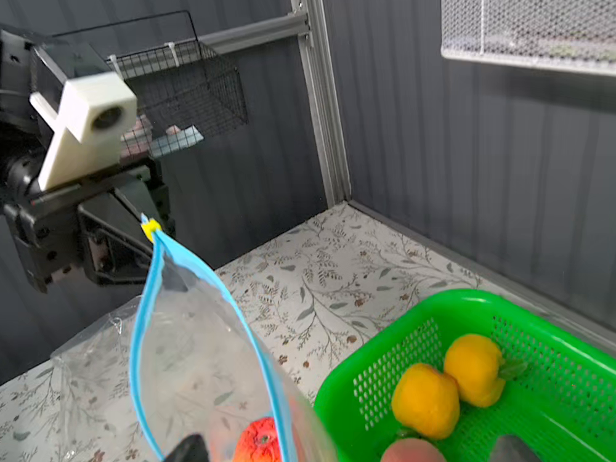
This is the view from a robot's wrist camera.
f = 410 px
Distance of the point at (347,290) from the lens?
About 27.7 in.
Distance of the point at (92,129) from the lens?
About 9.6 in.
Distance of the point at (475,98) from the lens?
About 22.7 in.
